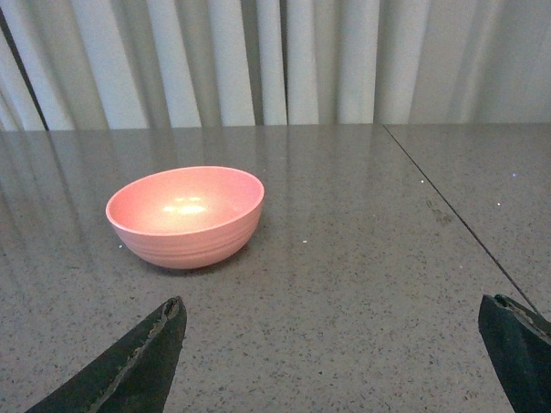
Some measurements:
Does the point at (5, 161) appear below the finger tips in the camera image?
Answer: No.
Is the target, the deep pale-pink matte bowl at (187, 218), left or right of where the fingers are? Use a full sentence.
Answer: For alignment with the deep pale-pink matte bowl, the direction of travel is left.
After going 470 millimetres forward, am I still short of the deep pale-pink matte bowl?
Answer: no
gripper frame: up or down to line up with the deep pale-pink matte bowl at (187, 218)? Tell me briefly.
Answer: Move down.
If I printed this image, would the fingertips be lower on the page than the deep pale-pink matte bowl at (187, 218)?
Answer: Yes.
